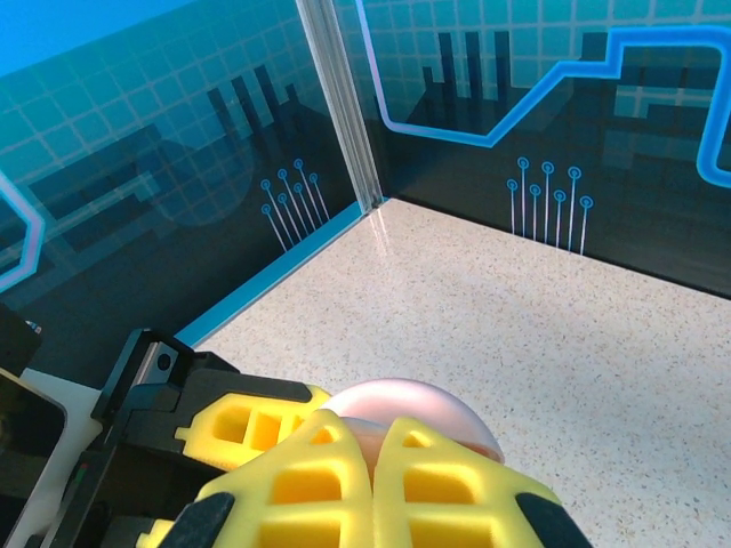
Which one is more distant from the lens: point (308, 51) or point (447, 401)? Tell me briefly. point (308, 51)
Which is at a greater distance from the camera, point (579, 160) or point (597, 466)? Answer in a sentence. Point (579, 160) is the farther one.
What depth does the camera see point (231, 528) at (inches)? Answer in a sentence. I'd say 2.2 inches.
Along the viewing direction, how far away is point (465, 179) (inches)? Tell me briefly. 28.4 inches from the camera.
Compute the depth of point (265, 142) in camera coordinates. Answer in inches. Answer in a sentence. I'd estimate 29.2 inches.
